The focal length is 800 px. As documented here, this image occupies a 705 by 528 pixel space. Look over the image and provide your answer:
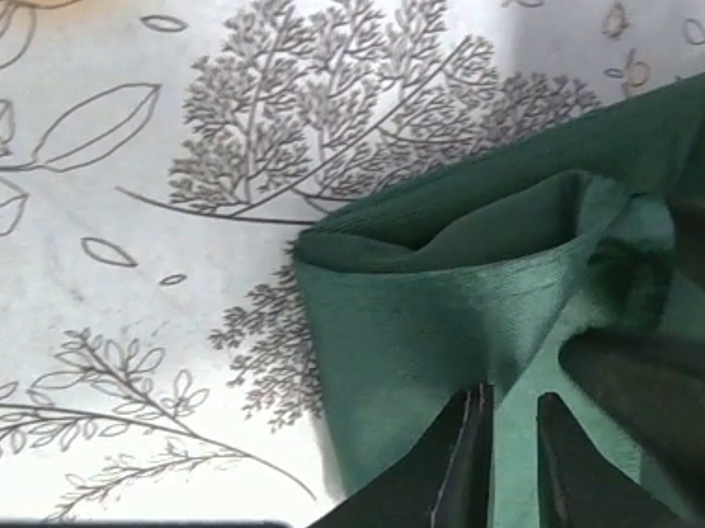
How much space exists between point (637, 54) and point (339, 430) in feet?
0.334

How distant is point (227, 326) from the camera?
0.153 m

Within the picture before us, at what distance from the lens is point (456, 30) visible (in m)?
0.149

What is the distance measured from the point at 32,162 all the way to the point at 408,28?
0.064 meters

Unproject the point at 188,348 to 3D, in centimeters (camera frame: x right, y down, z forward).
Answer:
(-2.8, 1.5, 15.1)

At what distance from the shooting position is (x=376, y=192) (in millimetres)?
155

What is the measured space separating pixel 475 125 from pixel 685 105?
0.054 metres

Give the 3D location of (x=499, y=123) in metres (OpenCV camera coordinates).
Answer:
(0.030, -0.028, 0.160)

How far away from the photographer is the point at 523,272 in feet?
0.498

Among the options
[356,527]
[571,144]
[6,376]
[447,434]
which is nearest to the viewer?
[356,527]

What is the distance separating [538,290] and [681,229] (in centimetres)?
4.4

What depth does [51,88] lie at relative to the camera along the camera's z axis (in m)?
0.127

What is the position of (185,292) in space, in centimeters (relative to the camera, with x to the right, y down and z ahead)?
(-2.8, 0.5, 14.7)

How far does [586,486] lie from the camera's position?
90 mm

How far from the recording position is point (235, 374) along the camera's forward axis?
0.157 meters

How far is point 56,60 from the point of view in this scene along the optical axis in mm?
126

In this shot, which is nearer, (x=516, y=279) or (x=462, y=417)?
(x=462, y=417)

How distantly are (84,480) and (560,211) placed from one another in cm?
10.3

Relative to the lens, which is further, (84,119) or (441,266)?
(441,266)

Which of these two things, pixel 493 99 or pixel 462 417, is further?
pixel 493 99

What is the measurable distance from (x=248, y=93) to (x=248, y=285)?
0.112ft

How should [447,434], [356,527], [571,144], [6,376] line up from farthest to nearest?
1. [571,144]
2. [6,376]
3. [447,434]
4. [356,527]

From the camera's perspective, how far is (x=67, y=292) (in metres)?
0.139
